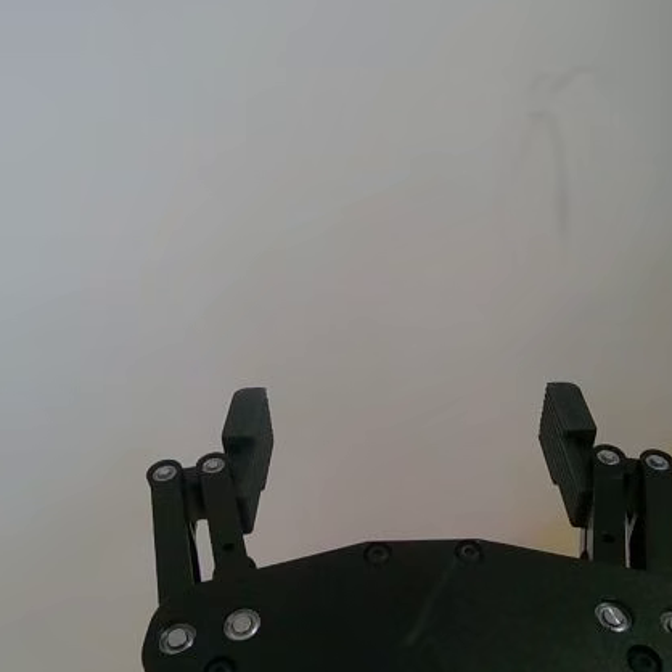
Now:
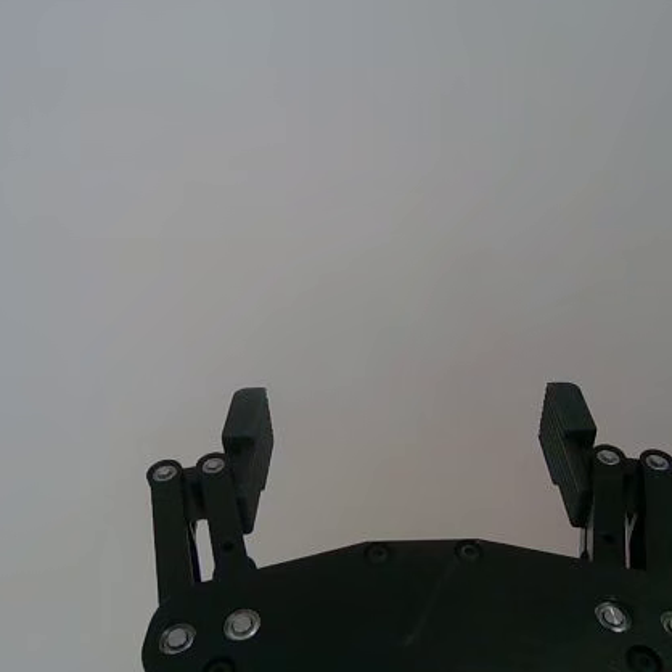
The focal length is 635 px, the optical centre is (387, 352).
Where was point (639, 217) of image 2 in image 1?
[394, 216]
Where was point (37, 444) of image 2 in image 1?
out of view
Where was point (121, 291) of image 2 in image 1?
out of view
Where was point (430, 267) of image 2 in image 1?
[140, 260]
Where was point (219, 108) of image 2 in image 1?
out of view
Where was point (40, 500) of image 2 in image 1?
out of view
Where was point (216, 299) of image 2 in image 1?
out of view
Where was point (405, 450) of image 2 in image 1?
[110, 493]
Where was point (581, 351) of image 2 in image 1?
[332, 363]
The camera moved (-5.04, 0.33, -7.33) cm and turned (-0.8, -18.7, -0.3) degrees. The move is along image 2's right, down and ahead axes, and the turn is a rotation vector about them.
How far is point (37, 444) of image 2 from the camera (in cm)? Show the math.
In image 1: out of view, so can't triangulate
Estimated depth ≈ 40.3 cm
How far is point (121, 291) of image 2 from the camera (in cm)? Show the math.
In image 1: out of view, so can't triangulate
Estimated depth ≈ 40.2 cm
